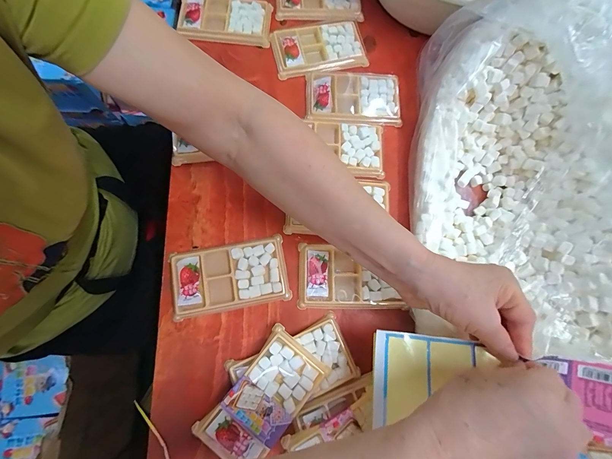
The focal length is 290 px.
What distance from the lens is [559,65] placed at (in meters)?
0.322

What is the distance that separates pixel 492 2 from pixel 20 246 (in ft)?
1.701

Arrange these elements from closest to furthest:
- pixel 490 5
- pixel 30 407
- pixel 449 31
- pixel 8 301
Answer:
pixel 8 301
pixel 490 5
pixel 449 31
pixel 30 407

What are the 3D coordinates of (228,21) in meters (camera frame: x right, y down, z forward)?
(-0.118, -0.315, 0.434)

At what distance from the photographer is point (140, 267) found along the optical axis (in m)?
0.494

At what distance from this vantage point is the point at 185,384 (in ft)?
1.075

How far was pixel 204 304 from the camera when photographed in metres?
0.334

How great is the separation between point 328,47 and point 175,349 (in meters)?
0.465

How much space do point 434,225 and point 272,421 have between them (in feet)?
0.941

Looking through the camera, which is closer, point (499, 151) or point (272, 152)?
point (272, 152)

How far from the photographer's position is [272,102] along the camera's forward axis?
0.883 feet

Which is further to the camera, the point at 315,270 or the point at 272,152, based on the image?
the point at 315,270

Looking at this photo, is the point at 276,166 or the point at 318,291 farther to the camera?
the point at 318,291

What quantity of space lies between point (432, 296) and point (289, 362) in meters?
0.167

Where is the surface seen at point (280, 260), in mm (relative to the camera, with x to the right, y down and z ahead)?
(-31, 39, 354)

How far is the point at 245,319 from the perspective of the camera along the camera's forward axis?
0.344 m

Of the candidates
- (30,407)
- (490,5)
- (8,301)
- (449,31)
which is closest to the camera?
(8,301)

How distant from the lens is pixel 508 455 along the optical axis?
18.3 cm

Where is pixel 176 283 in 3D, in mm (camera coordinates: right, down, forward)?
(-153, 64, 339)

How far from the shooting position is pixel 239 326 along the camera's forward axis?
1.122 feet

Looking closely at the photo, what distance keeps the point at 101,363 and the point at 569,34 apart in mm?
1067

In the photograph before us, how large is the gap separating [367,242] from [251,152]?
0.138 m

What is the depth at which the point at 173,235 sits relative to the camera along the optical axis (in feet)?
1.192
